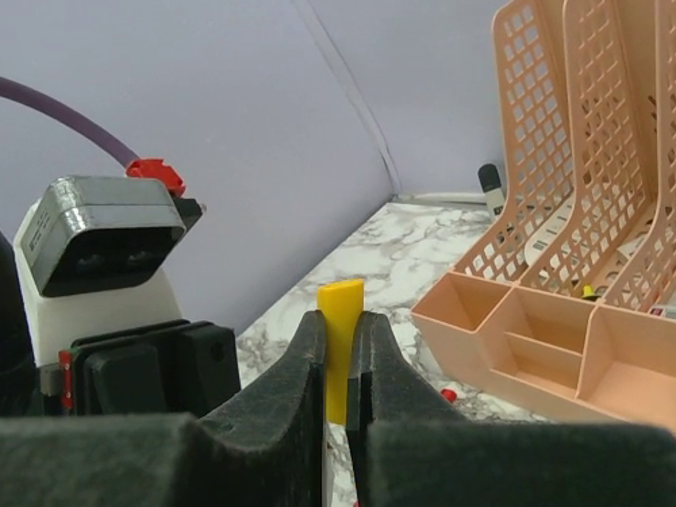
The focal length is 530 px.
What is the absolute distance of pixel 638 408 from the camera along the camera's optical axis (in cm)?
38.3

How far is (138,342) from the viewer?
0.20 m

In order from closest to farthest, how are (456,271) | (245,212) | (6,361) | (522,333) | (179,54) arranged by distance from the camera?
1. (6,361)
2. (522,333)
3. (456,271)
4. (179,54)
5. (245,212)

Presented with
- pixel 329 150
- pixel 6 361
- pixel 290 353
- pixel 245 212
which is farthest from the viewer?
pixel 329 150

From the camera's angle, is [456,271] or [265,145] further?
[265,145]

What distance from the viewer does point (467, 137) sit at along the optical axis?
2.516 ft

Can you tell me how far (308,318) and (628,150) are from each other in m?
0.54

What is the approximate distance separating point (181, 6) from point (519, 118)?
483 millimetres

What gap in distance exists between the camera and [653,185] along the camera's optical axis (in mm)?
580

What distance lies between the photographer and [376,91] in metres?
0.85

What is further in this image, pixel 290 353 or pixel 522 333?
pixel 522 333

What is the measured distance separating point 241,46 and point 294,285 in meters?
0.37

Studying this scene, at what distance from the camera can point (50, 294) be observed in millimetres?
191

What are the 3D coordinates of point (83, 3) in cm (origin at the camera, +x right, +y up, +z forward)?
(-31.2, 30.7, 66.9)

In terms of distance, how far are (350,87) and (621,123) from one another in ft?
1.52

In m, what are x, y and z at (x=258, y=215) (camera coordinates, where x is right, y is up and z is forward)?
(-0.122, 0.059, 0.837)

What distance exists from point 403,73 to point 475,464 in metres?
0.80

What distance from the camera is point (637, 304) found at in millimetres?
441

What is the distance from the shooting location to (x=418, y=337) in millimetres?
609

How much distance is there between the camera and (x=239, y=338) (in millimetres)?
797

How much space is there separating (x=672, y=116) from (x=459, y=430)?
497 millimetres

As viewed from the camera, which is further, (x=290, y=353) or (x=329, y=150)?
(x=329, y=150)

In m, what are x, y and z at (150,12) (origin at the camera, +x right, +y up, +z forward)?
(-0.246, 0.317, 0.714)
